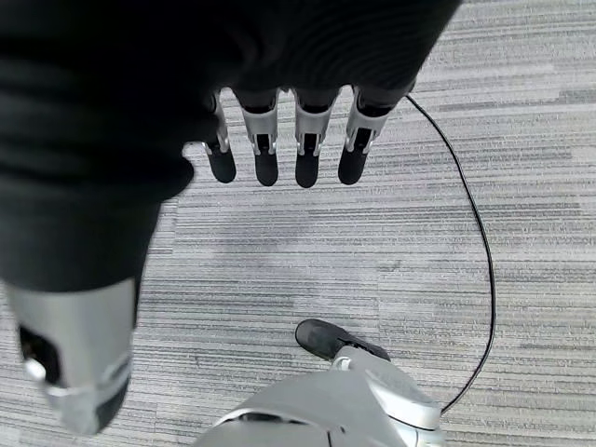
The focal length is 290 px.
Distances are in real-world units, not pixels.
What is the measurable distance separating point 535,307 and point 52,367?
66.5 centimetres

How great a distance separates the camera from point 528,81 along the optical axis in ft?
1.864

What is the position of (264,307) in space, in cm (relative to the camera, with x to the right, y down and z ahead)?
(-3.9, 13.8, 57.9)

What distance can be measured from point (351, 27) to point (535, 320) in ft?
2.090

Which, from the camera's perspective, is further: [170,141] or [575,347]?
[575,347]

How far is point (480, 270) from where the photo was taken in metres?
0.532

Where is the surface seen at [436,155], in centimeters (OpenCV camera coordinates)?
(29.8, -16.2, 57.8)

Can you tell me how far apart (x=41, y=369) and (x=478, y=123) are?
71.2 centimetres

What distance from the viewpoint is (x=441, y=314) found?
53.0cm

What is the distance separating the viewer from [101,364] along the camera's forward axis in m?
0.067

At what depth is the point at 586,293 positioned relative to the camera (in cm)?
49.8

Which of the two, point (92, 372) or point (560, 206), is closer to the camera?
point (92, 372)

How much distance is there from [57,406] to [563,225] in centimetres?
71.6

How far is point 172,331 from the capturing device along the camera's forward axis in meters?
0.601

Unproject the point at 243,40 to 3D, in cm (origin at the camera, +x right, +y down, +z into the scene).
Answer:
(-0.8, -3.9, 5.9)

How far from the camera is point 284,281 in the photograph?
22.90 inches

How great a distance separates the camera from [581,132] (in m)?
0.538

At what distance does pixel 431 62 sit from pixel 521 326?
536mm

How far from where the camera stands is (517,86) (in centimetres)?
57.1

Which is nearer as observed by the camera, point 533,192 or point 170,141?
point 170,141

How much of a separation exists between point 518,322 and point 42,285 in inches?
25.75
